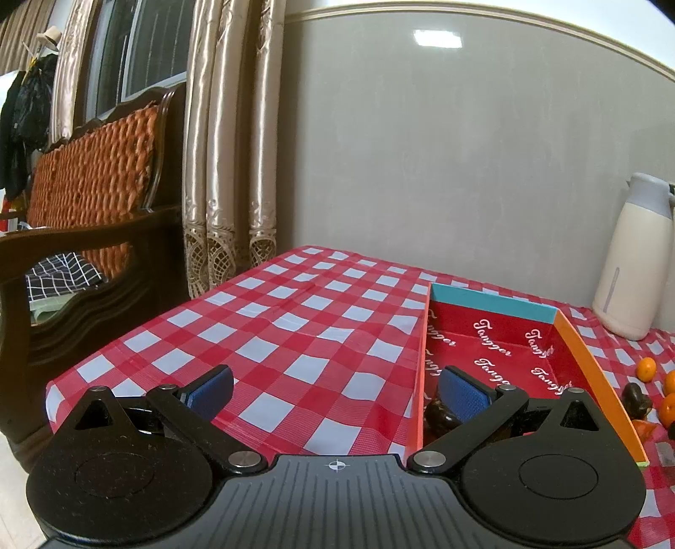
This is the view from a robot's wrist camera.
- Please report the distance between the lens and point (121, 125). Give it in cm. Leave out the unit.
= 66.2
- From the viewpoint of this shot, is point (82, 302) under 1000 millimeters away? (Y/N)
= Y
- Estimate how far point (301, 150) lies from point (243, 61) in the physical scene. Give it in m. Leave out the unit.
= 0.243
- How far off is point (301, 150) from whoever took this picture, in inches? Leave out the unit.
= 25.0
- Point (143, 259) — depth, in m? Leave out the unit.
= 0.638
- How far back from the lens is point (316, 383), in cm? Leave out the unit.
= 26.3
